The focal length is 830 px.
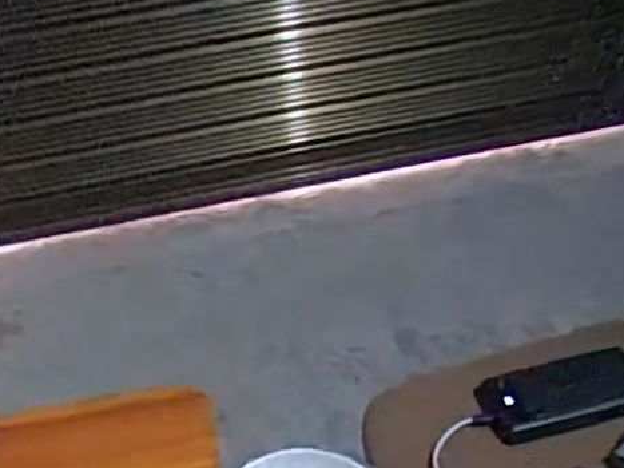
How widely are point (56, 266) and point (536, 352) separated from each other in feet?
3.57

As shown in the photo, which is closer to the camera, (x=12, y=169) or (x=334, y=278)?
(x=12, y=169)

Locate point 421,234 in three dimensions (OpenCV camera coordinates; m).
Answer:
(0.212, 0.002, 1.639)

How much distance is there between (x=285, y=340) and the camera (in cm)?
161.6

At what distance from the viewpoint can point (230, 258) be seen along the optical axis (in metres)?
1.66

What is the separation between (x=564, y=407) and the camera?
0.85 metres

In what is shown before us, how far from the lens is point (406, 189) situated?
6.021 ft

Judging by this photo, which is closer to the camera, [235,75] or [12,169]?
[235,75]

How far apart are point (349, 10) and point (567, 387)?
20.93 inches

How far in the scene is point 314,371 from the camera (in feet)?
5.17

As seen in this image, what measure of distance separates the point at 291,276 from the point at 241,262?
0.10 meters

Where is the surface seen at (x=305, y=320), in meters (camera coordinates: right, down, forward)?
(-0.013, 0.165, 1.598)

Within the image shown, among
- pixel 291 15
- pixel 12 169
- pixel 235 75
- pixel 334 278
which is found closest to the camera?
pixel 291 15

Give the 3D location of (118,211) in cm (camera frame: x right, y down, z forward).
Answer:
(-41.1, -4.7, 174.7)

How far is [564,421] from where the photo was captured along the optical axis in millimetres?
843

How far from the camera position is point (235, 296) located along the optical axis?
5.388 feet

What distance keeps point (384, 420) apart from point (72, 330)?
92.8cm

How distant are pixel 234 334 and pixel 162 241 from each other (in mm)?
249

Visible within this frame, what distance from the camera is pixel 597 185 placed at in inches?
66.85

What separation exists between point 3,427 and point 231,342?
1190mm

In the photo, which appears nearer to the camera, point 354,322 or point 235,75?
point 235,75

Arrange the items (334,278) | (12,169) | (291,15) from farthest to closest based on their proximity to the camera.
1. (334,278)
2. (12,169)
3. (291,15)

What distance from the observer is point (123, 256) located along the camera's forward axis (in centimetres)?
171.8
